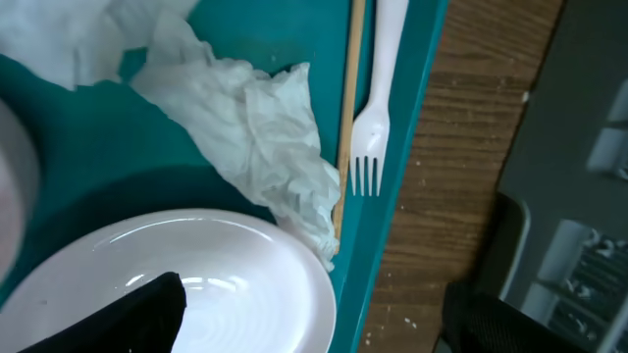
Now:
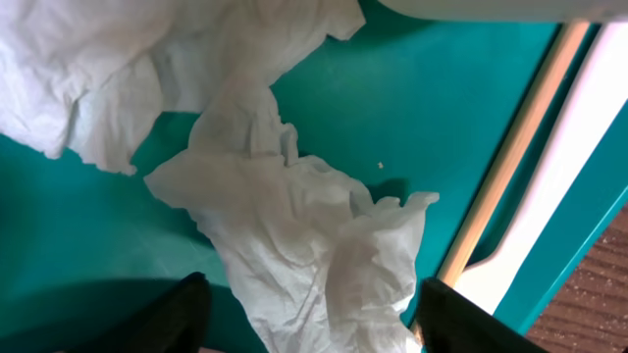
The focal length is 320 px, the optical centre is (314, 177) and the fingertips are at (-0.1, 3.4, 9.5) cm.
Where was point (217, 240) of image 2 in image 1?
[182, 121]
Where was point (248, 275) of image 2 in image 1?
[209, 139]
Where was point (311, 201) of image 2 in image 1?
[231, 83]
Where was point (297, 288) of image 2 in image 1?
[240, 140]
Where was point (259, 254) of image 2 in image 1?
[210, 123]
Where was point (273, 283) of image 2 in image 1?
[225, 141]
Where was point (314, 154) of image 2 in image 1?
[226, 56]
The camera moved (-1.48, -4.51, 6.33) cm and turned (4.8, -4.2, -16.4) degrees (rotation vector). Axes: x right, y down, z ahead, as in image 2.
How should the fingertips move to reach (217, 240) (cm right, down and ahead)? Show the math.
In image 1: (182, 121)
Lens distortion: small
With the camera's turn undone = (182, 121) rotated by (-4.8, 4.2, 16.4) degrees = (227, 119)
Parallax in y = 119 − 240 = -121 px
Pixels from centre = 119 − 177 = -58 px
Depth = (focal length × move down − pixels from centre × move ahead) ÷ parallax = (320 × (-4.51) − (-58) × 6.33) ÷ (-121) = (-1443.2 − (-367.14)) ÷ (-121) = -1076.06 ÷ (-121) = 8.9 cm
Right of the camera = (x − centre x) × depth ÷ focal length = (217 − 314) × 8.9 ÷ 320 = -2.7 cm
Down from the camera = (y − centre y) × depth ÷ focal length = (240 − 177) × 8.9 ÷ 320 = 1.8 cm
Offset = (right, down, depth) − fingertips = (-2.7, 1.8, 8.9) − (-0.1, 3.4, 9.5) = (-2.6, -1.6, -0.6) cm
Would closing now pinch that exact spot? maybe
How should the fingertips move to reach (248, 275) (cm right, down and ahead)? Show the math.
In image 1: (209, 139)
Lens distortion: small
With the camera's turn undone = (209, 139) rotated by (-4.8, 4.2, 16.4) degrees = (246, 142)
Parallax in y = 142 − 275 = -133 px
Pixels from centre = 142 − 177 = -35 px
Depth = (focal length × move down − pixels from centre × move ahead) ÷ parallax = (320 × (-4.51) − (-35) × 6.33) ÷ (-133) = (-1443.2 − (-221.55)) ÷ (-133) = -1221.65 ÷ (-133) = 9.2 cm
Right of the camera = (x − centre x) × depth ÷ focal length = (248 − 314) × 9.2 ÷ 320 = -1.9 cm
Down from the camera = (y − centre y) × depth ÷ focal length = (275 − 177) × 9.2 ÷ 320 = 2.8 cm
Offset = (right, down, depth) − fingertips = (-1.9, 2.8, 9.2) − (-0.1, 3.4, 9.5) = (-1.8, -0.6, -0.3) cm
Would closing now pinch that exact spot? yes
